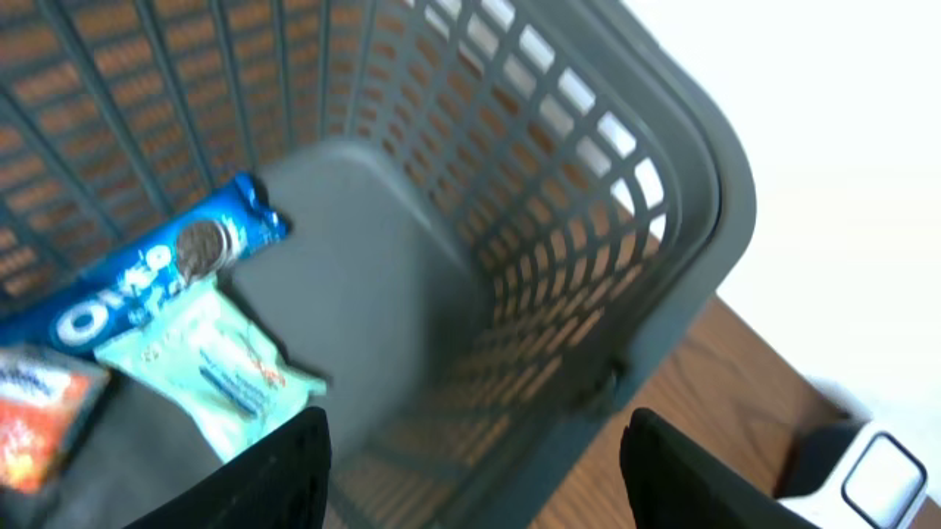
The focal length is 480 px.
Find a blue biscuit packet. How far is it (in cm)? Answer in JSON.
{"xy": [119, 293], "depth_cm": 32.9}
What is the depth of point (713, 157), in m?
0.237
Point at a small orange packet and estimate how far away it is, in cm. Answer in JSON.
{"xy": [50, 382], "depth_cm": 27.6}
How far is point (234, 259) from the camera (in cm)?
36.8
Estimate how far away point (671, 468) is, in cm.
7.2
